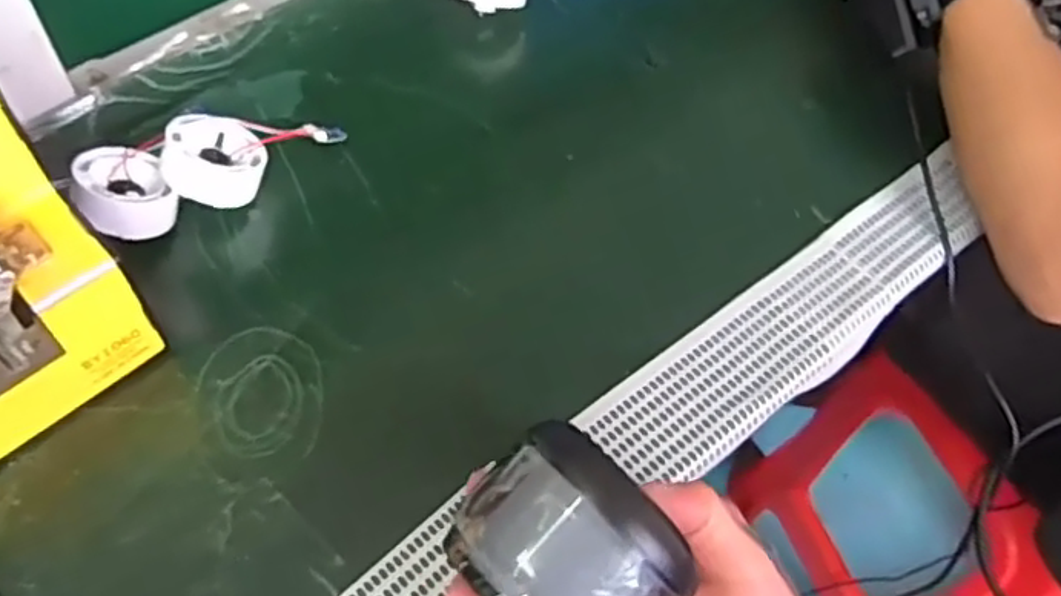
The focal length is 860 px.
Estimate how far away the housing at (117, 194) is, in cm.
47.8
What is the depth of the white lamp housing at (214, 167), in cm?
49.4
